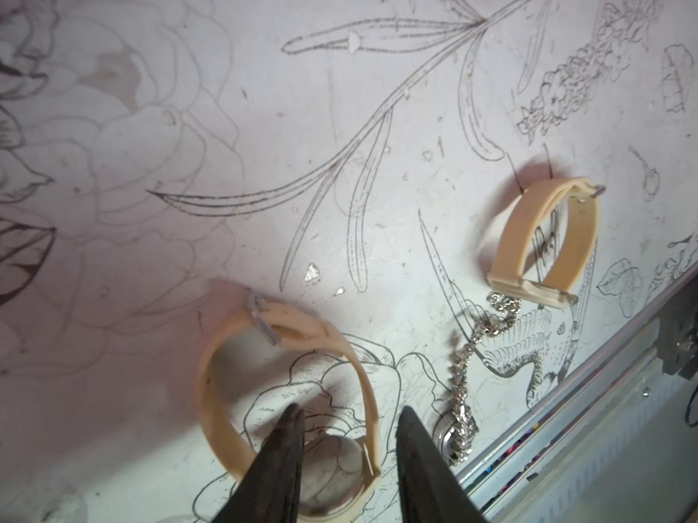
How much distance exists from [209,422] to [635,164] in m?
0.268

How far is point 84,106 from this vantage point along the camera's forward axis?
0.247ft

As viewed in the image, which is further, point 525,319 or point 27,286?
point 525,319

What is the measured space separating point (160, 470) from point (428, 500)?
9.6 centimetres

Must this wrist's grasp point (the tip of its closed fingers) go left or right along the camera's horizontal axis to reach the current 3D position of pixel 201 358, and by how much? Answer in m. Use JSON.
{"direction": "left", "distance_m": 0.050}

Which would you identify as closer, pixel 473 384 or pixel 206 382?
pixel 206 382

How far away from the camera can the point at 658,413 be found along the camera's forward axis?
303 millimetres

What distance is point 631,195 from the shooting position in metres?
0.191

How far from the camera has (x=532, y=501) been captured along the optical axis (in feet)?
0.761

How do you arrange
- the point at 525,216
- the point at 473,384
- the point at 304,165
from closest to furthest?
the point at 304,165 → the point at 525,216 → the point at 473,384

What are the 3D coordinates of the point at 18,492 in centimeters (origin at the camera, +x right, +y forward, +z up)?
(-10.0, 9.1, -6.6)

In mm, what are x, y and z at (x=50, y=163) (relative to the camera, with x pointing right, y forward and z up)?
(-76, 75, 24)

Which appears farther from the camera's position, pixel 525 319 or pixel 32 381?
pixel 525 319

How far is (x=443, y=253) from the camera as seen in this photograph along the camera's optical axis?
0.444 feet

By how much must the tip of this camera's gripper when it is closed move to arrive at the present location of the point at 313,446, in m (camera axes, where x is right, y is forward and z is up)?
(-0.017, 0.034, -0.027)

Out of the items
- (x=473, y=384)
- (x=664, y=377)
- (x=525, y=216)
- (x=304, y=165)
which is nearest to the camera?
(x=304, y=165)

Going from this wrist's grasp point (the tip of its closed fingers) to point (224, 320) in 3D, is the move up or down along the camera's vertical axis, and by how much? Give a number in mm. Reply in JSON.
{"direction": "up", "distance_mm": 30}

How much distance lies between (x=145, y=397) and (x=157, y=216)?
2.25 inches

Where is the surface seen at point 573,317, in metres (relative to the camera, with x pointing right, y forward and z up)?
(0.152, 0.197, -0.035)

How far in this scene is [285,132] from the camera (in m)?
0.096

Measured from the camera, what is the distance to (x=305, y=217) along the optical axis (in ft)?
0.346

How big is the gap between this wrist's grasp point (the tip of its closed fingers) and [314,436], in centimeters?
4.5

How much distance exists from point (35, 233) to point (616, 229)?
0.285 m

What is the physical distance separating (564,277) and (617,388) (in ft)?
0.551

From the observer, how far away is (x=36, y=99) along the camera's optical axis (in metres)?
0.072

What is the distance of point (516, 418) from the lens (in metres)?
0.198

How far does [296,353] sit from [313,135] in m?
0.077
